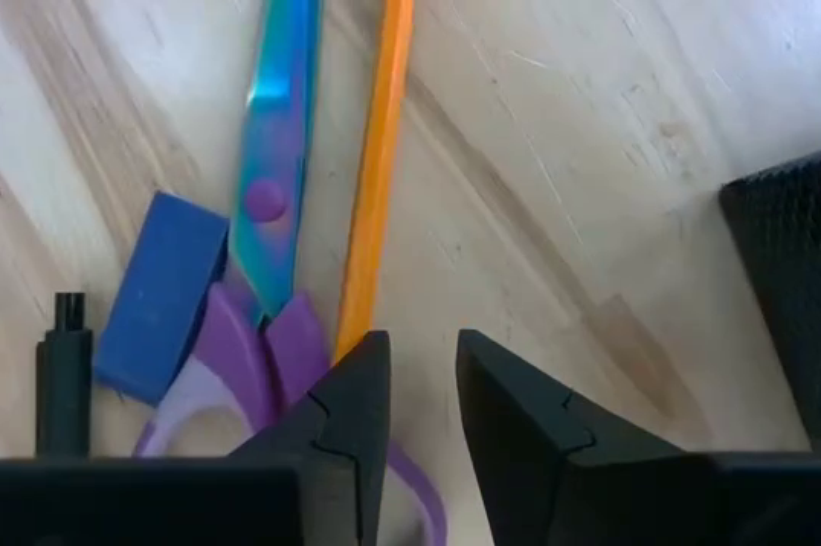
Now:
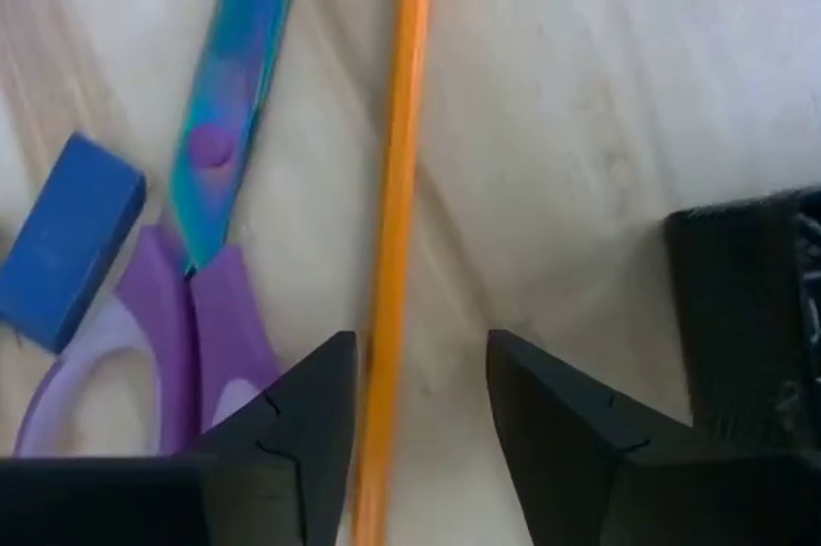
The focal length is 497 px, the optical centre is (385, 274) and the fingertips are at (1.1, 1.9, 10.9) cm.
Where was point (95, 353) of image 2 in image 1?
[182, 414]
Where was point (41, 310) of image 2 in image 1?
[146, 365]
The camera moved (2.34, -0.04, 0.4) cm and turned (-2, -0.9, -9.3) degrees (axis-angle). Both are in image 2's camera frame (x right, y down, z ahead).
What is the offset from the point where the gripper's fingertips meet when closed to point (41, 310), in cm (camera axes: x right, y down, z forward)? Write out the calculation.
Match in image 1: (146, 365)
Lens distortion: small
Without the rotation = (146, 365) rotated by (2, 0.9, 9.3) degrees = (147, 308)
Shift in x = 147 - 41 = 106 px
Pixels from centre = 147 - 385 = -238 px
Depth = (focal length * move right - pixels from centre * move ahead) / shift = (497 * 2.34 - (-238) * 0.4) / 106 = (1162.98 - (-95.2)) / 106 = 1258.18 / 106 = 11.9 cm
Right of the camera = (x - centre x) * depth / focal length = (41 - 385) * 11.9 / 497 = -8.2 cm
Down from the camera = (y - centre y) * depth / focal length = (310 - 274) * 11.9 / 497 = 0.9 cm
Offset = (right, down, depth) - fingertips = (-8.2, 0.9, 11.9) - (1.1, 1.9, 10.9) = (-9.3, -1.0, 1.0) cm
Between the fingers? no
